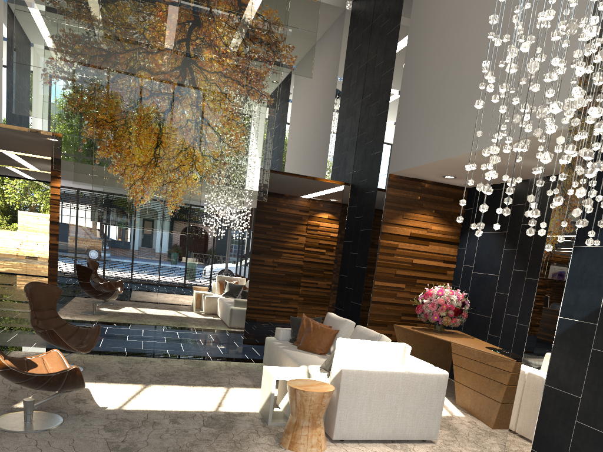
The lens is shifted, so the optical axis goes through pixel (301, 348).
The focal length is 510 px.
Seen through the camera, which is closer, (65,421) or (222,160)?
(65,421)

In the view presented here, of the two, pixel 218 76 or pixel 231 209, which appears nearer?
pixel 218 76

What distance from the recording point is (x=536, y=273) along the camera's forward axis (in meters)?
6.06

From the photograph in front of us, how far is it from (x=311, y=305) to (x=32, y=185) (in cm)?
956

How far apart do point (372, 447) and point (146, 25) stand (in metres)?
5.75

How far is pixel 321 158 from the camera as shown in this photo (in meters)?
8.11

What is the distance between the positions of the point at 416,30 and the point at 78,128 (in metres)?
4.46

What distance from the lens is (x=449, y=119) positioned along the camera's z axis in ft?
18.7

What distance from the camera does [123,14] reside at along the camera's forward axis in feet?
20.1

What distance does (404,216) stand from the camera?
724cm

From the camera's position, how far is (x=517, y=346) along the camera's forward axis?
20.6 ft

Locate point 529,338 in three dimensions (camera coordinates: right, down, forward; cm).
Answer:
(195, -8, 433)

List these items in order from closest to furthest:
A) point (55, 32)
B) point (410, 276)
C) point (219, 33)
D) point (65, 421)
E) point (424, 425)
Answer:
1. point (65, 421)
2. point (424, 425)
3. point (55, 32)
4. point (219, 33)
5. point (410, 276)

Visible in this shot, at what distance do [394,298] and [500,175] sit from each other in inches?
84.2

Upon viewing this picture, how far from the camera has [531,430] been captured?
14.0 ft

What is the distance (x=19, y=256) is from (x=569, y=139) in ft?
50.6

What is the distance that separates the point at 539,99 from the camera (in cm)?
439

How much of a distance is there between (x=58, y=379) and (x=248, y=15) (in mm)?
5417

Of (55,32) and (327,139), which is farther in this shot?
(327,139)

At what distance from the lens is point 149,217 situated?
21.9 feet

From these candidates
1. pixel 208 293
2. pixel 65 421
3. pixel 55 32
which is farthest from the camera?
pixel 208 293

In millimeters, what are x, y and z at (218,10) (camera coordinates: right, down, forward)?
(-1055, -4269, 6429)

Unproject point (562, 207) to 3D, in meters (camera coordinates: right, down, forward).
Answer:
(2.09, -1.13, 4.08)
